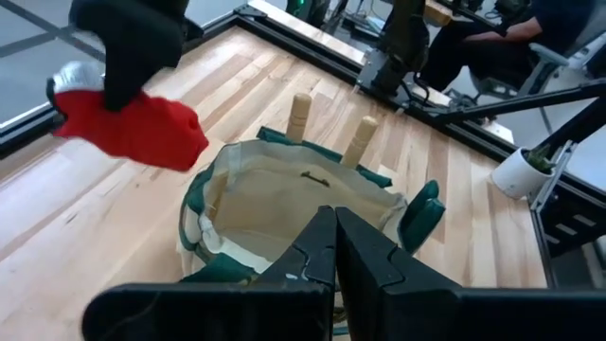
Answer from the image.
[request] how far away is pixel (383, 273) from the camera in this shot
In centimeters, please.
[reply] 6.2
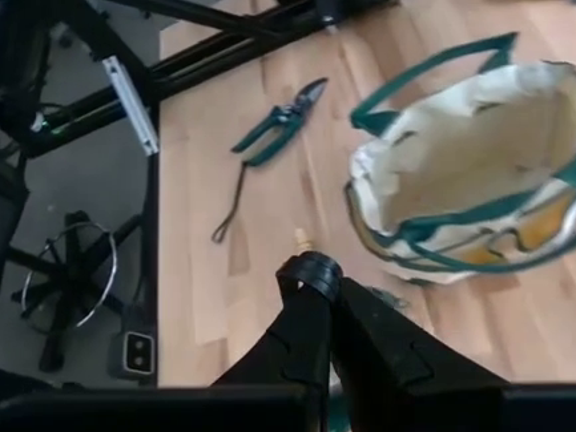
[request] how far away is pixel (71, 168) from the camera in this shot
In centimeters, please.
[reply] 223.1
